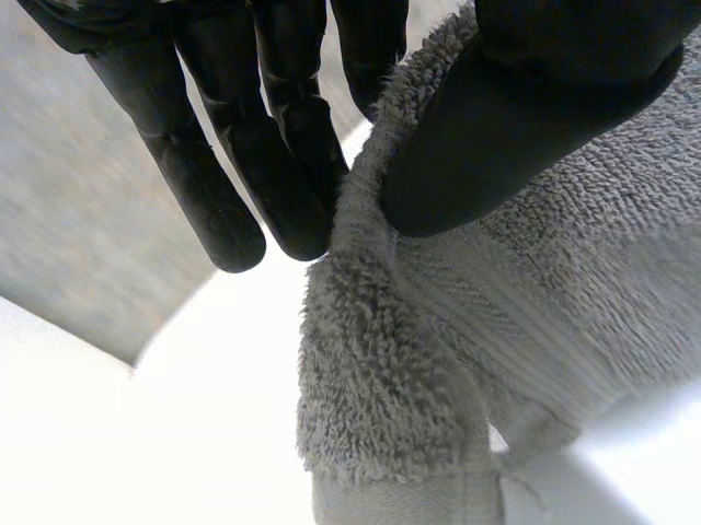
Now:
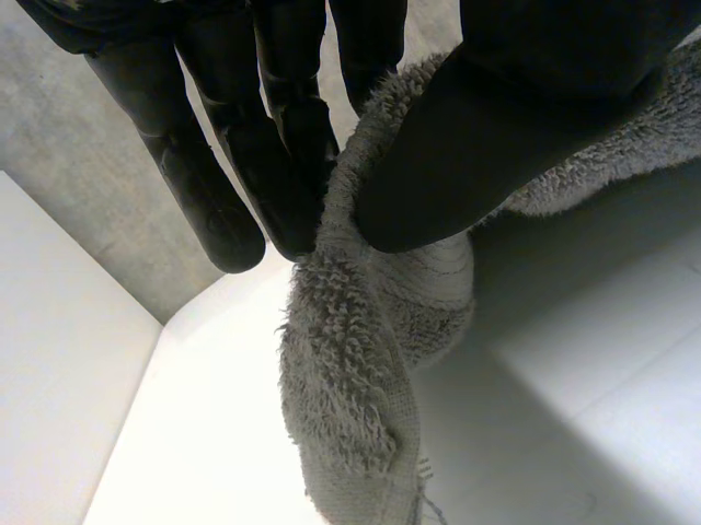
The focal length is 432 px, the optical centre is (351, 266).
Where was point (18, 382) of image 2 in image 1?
[37, 461]
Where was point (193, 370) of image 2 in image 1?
[182, 412]
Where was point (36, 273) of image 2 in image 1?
[11, 358]
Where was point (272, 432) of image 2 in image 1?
[269, 461]
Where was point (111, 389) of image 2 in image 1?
[110, 440]
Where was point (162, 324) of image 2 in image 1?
[128, 363]
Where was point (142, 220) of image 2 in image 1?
[90, 278]
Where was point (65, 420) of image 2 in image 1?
[85, 479]
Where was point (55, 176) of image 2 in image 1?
out of view
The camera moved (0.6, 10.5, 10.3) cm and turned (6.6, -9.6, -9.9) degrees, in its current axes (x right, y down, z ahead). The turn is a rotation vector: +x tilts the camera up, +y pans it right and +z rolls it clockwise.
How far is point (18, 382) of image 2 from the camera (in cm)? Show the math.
Match in image 1: (37, 461)
Lens distortion: small
Without the rotation = (37, 461) rotated by (-6.6, 9.6, 9.9) degrees = (94, 450)
Disparity in x = 94 - 18 = 76 px
Pixels from centre = 94 - 351 = -257 px
Depth = (focal length * move right - pixels from centre * move ahead) / disparity = (432 * 0.6 - (-257) * 10.3) / 76 = (259.2 - (-2647.1)) / 76 = 2906.3 / 76 = 38.2 cm
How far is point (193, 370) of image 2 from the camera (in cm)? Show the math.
Match in image 1: (182, 412)
Lens distortion: small
Without the rotation = (182, 412) rotated by (-6.6, 9.6, 9.9) degrees = (230, 435)
Disparity in y = 435 - 370 = 65 px
Pixels from centre = 435 - 266 = 169 px
Depth = (focal length * move down - pixels from centre * move ahead) / disparity = (432 * 10.5 - 169 * 10.3) / 65 = (4536 - 1740.7) / 65 = 2795.3 / 65 = 43.0 cm
